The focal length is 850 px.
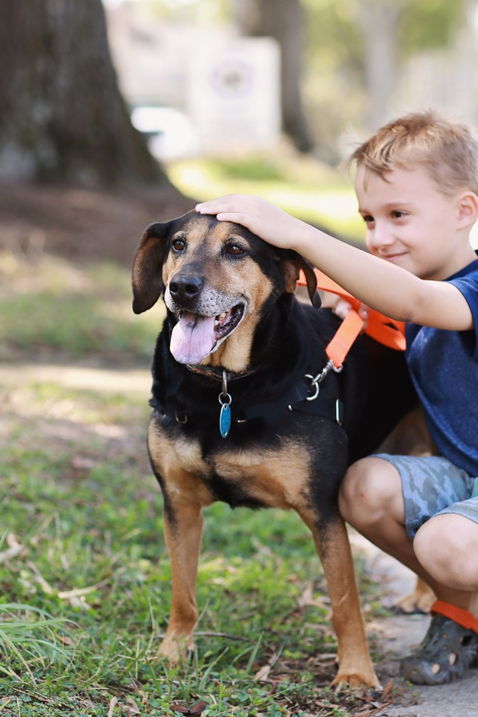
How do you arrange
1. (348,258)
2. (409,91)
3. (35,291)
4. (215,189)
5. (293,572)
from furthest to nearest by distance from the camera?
1. (409,91)
2. (215,189)
3. (35,291)
4. (293,572)
5. (348,258)

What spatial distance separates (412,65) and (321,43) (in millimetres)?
10920

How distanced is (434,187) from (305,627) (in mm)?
1954

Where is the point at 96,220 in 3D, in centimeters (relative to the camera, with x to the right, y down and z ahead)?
(-169, -164, 1012)

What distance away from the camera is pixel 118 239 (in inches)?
400

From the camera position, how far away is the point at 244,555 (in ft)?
14.6

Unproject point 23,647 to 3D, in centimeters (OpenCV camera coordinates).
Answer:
(-74, 100, 295)

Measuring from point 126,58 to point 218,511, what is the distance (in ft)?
154

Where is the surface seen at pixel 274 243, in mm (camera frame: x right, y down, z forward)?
(121, -393, 2902)

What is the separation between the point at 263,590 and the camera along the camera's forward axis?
13.0 ft

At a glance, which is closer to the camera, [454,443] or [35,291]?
[454,443]

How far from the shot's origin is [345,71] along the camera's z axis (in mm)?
64875

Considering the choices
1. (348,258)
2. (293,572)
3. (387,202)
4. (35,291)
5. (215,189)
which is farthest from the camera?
(215,189)

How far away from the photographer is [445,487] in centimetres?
325

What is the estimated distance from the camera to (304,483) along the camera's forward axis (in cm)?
312

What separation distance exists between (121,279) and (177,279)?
6.49 meters

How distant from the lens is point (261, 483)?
317cm

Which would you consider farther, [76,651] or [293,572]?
[293,572]

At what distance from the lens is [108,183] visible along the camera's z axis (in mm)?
10734

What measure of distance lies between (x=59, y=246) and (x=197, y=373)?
688cm

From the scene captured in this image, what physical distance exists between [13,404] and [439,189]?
3.36 m

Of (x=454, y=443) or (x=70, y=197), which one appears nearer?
(x=454, y=443)

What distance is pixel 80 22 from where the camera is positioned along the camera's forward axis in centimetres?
985
